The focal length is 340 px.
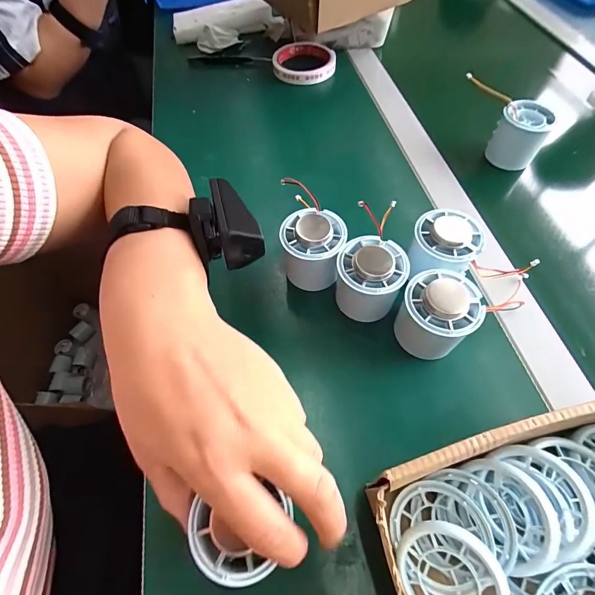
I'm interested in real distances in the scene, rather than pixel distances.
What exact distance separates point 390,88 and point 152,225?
484 mm

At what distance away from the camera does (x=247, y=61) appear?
0.517 meters

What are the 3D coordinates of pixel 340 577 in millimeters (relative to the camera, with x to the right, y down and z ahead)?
(27, 173, 212)

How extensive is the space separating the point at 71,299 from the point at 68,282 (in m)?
0.058

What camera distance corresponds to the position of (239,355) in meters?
0.188

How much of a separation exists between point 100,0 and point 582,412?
0.792 metres

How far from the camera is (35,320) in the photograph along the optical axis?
1048 millimetres

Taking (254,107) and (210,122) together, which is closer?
(254,107)

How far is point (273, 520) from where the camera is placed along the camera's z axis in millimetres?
152

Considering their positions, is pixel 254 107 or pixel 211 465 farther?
pixel 254 107

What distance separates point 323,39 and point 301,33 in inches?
1.41

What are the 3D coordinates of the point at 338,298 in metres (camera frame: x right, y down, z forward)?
(0.036, 0.001, 0.304)

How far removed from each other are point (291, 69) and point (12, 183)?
400mm

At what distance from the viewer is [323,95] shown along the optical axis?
1.698 feet

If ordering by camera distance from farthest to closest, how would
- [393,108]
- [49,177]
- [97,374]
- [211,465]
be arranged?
[97,374] > [393,108] > [49,177] > [211,465]

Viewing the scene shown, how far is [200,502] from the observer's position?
0.611ft

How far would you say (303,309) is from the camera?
320mm

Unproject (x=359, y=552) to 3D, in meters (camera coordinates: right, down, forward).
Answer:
(0.040, 0.163, 0.219)

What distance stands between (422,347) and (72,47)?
0.699 m

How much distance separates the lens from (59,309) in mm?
1059

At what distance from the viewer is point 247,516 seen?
15.1cm

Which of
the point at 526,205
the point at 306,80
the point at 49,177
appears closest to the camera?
the point at 49,177

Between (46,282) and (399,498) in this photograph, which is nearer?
(399,498)
